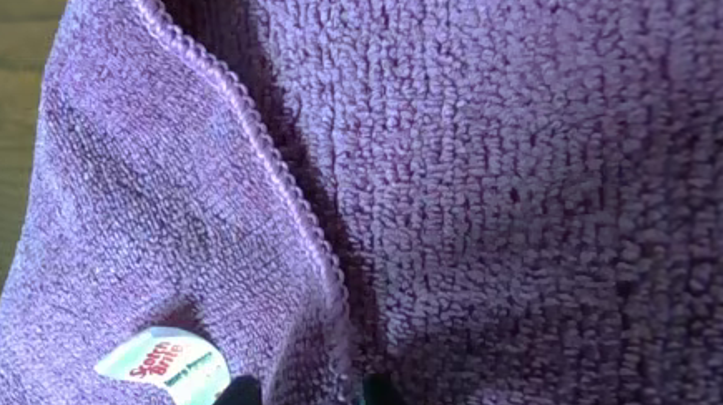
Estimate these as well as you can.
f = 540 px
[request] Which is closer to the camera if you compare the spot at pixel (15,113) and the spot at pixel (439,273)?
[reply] The spot at pixel (439,273).
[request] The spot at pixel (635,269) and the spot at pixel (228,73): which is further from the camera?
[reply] The spot at pixel (228,73).
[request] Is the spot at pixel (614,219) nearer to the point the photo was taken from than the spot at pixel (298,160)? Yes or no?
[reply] Yes.
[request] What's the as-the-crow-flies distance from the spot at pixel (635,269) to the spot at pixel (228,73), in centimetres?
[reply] 8 cm.
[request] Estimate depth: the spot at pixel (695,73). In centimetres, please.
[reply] 7 cm.
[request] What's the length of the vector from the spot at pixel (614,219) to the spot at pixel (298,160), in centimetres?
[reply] 5 cm.
